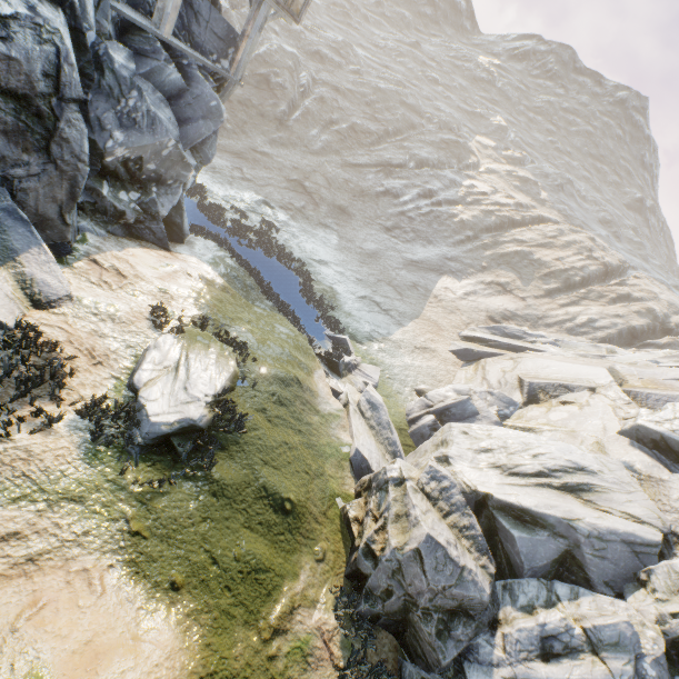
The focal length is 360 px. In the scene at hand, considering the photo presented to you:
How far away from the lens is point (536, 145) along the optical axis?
213ft

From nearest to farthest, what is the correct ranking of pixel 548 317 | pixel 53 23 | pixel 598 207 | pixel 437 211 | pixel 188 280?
pixel 53 23
pixel 188 280
pixel 548 317
pixel 437 211
pixel 598 207

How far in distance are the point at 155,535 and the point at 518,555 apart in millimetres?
8083

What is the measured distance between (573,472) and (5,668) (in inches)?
494

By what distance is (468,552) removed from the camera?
801cm

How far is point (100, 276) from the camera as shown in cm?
902

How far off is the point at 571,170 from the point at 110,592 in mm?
83570

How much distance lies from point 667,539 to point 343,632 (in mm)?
8657

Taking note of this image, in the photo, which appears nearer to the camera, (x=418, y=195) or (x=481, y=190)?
(x=418, y=195)

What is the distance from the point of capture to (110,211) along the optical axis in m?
10.9

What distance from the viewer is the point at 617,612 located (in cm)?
727

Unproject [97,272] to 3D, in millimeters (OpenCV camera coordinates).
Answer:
(-6044, -1669, 8989)

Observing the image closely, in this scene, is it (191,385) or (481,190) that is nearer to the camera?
(191,385)

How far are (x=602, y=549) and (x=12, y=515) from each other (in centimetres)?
1164

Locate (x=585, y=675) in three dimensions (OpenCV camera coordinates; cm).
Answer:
(455, 621, 651)

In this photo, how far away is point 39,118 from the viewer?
6.79 m

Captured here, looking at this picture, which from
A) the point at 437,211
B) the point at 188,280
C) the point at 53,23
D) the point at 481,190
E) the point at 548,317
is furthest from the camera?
the point at 481,190

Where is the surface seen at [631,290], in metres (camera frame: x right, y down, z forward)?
(27.53, -4.62, 32.97)

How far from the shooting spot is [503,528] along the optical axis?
29.1 ft

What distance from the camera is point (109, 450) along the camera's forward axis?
21.0 ft

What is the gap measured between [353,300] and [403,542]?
51.8 feet

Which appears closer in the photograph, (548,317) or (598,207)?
(548,317)

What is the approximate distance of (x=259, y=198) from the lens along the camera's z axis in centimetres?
2502
